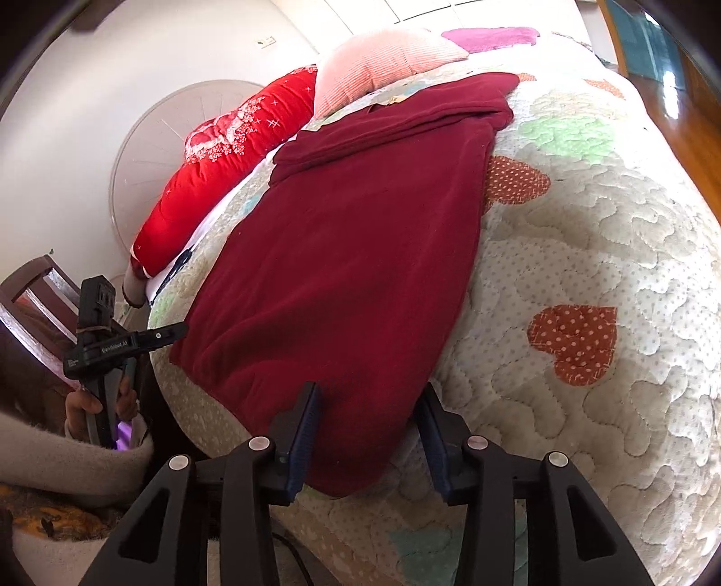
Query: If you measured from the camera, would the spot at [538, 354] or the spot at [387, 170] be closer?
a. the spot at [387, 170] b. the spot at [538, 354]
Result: b
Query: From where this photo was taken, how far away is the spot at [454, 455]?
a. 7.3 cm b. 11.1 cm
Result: a
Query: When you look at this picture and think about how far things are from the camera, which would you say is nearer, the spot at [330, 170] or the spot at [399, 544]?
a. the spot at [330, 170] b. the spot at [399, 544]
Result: b
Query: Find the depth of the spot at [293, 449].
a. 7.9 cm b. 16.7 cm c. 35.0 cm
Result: a
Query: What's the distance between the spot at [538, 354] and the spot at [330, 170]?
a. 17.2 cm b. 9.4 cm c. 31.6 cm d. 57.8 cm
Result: c
